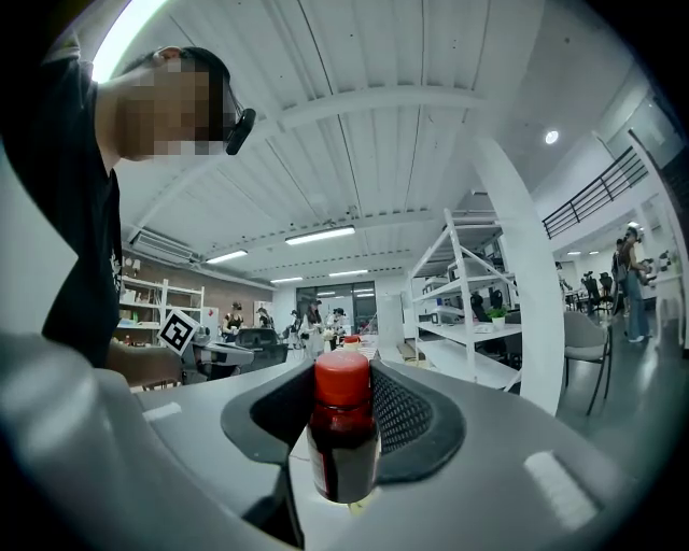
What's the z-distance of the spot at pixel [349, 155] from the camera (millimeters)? 1552 millimeters
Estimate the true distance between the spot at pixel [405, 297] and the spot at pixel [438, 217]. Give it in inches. 145.1 inches
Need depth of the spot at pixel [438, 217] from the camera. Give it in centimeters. 242.9 centimeters
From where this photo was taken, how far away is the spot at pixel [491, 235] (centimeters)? 121.1 centimeters
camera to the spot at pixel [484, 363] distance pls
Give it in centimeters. 126.4 centimeters
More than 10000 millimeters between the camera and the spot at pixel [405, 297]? no
